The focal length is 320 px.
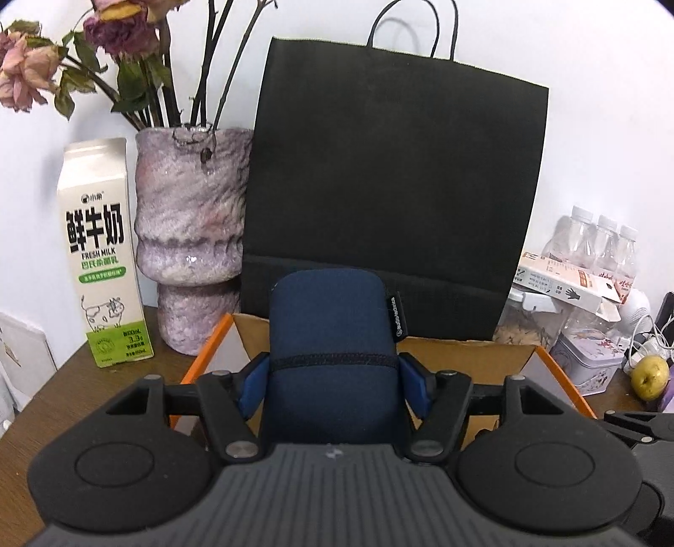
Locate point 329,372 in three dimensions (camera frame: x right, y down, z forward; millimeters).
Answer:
(-3, 38, 128)

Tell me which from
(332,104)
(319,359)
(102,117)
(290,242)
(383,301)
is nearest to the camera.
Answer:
(319,359)

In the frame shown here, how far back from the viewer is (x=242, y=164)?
255 mm

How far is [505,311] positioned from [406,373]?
0.23m

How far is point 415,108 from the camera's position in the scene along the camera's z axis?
22.3 centimetres

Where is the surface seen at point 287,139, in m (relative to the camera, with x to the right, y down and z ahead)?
(-0.040, -0.117, 0.239)

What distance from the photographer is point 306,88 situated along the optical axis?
0.730 ft

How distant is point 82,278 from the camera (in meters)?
0.23

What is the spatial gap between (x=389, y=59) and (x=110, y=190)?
0.874 feet

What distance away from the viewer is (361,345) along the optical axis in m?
0.14

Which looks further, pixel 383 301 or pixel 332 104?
pixel 332 104

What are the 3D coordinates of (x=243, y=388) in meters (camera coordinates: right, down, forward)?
(-0.033, 0.038, 0.105)

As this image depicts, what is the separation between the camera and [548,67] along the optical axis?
0.27 meters

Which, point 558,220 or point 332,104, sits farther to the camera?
point 558,220

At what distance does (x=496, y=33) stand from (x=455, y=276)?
319mm

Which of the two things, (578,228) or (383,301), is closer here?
(383,301)

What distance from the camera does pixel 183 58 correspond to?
0.29m

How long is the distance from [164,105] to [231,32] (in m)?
0.16

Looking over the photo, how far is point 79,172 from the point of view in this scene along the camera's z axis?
0.20 metres

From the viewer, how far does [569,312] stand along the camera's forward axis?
27.9 cm

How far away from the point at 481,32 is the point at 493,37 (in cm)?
1.7

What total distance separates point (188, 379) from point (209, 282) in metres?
0.11

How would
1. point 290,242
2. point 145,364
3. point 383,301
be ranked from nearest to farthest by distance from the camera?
1. point 383,301
2. point 290,242
3. point 145,364
